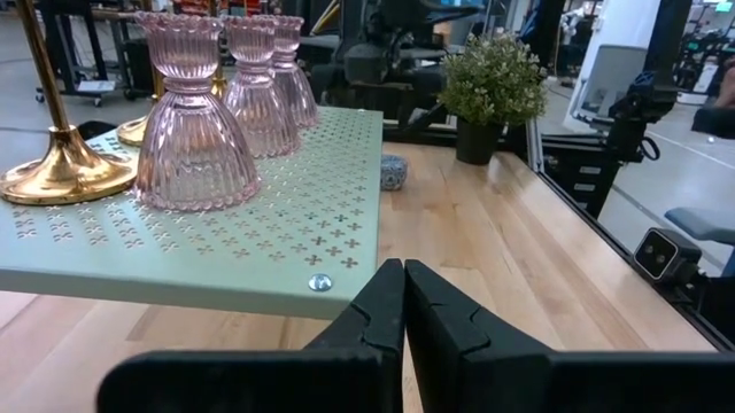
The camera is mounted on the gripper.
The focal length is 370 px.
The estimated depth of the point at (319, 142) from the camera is 307mm.
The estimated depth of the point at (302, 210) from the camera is 205mm.
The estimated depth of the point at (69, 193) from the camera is 191mm.
